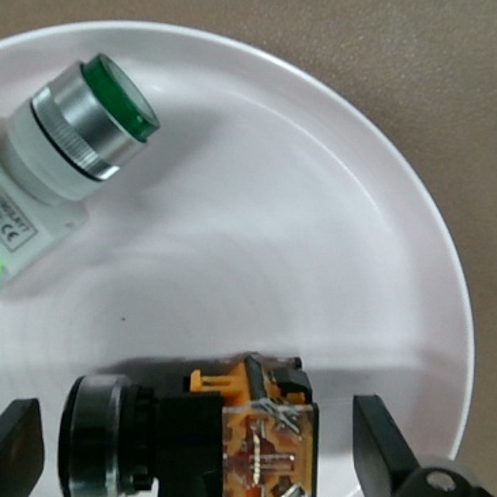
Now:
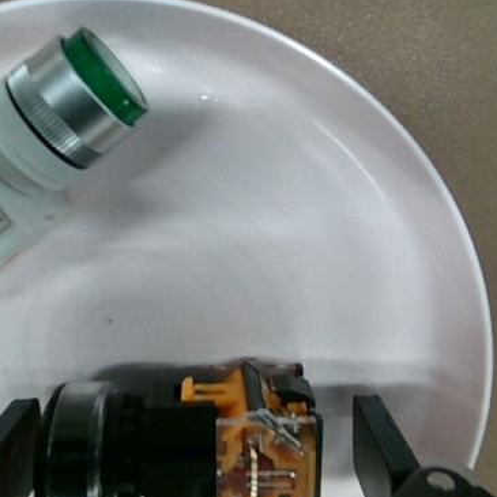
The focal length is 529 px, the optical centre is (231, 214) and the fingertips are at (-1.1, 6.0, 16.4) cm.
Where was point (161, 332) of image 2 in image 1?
[171, 329]
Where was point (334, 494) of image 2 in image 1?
[330, 477]
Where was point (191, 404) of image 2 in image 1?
[199, 394]
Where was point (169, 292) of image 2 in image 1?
[178, 291]
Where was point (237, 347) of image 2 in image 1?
[241, 342]
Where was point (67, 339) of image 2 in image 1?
[84, 336]
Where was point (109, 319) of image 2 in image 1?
[123, 317]
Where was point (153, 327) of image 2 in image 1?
[163, 324]
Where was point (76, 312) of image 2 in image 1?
[93, 311]
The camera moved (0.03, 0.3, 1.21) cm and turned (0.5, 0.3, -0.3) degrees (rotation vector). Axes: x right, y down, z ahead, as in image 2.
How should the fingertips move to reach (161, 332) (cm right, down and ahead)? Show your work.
Same point in image 1: (171, 329)
Lens distortion: small
Corrected for the turn = (171, 329) rotated by (-0.5, -0.3, 0.3) degrees = (167, 334)
Shift in x = 167 - 161 = 6 px, too small to triangulate
Estimated depth ~ 14.7 cm
Right of the camera = (x - centre x) * depth / focal length = (161 - 231) * 14.7 / 529 = -1.9 cm
Down from the camera = (y - centre y) * depth / focal length = (332 - 214) * 14.7 / 529 = 3.3 cm
Offset = (right, down, depth) - fingertips = (-1.9, 3.3, 14.7) - (-1.1, 6.0, 16.4) = (-0.8, -2.7, -1.7) cm
Between the fingers? no
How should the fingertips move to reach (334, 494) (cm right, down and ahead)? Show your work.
Same point in image 1: (330, 477)
Lens distortion: small, but the parallax is too slight for a reliable depth
Estimated depth ~ 15.1 cm
Right of the camera = (x - centre x) * depth / focal length = (334 - 231) * 15.1 / 529 = 2.9 cm
Down from the camera = (y - centre y) * depth / focal length = (494 - 214) * 15.1 / 529 = 8.0 cm
Offset = (right, down, depth) - fingertips = (2.9, 8.0, 15.1) - (-1.1, 6.0, 16.4) = (4.0, 2.0, -1.3) cm
Between the fingers? no
